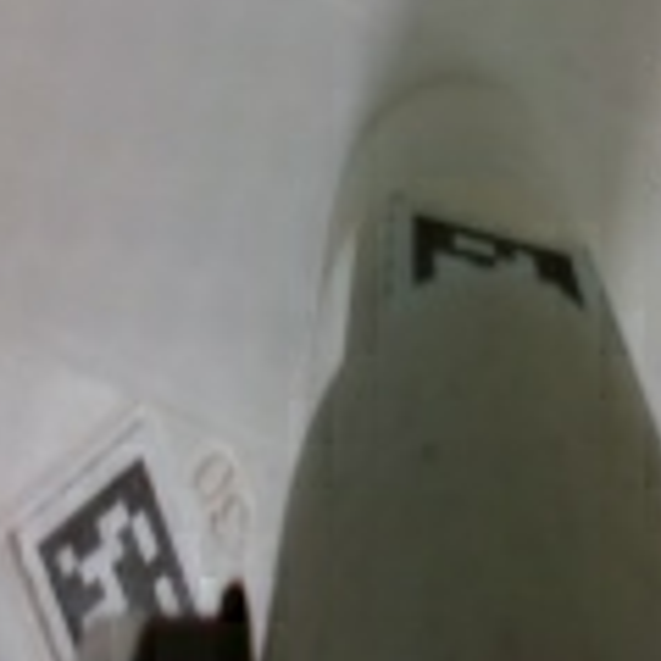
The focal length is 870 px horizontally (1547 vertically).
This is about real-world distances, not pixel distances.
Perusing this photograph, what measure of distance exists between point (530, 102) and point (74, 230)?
0.238 feet

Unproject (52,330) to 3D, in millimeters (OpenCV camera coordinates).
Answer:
(-44, 0, 147)

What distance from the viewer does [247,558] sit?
15.3 centimetres

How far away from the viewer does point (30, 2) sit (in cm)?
13.7

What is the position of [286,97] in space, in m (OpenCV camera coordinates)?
(-0.007, -0.021, 0.137)

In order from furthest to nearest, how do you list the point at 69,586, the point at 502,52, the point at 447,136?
the point at 69,586
the point at 502,52
the point at 447,136

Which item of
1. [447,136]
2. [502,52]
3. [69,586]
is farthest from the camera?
[69,586]

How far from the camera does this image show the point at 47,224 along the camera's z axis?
14.4 cm

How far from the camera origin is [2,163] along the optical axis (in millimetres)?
142

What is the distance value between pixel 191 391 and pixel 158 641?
0.219 feet

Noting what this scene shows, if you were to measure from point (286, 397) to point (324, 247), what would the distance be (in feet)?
0.05

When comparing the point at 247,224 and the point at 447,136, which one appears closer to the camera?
the point at 447,136

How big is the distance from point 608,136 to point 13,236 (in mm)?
94

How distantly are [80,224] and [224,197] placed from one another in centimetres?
2.3

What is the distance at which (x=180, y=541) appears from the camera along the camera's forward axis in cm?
15.4

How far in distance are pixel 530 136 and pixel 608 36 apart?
0.051 ft

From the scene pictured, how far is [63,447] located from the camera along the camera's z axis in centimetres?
15.1

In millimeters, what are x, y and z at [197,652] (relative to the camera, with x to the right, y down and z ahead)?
(-12, 16, 81)

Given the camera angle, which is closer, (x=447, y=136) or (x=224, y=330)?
(x=447, y=136)

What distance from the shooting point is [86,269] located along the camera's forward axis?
0.14m

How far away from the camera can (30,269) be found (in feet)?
0.48

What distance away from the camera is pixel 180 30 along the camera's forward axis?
0.14 metres
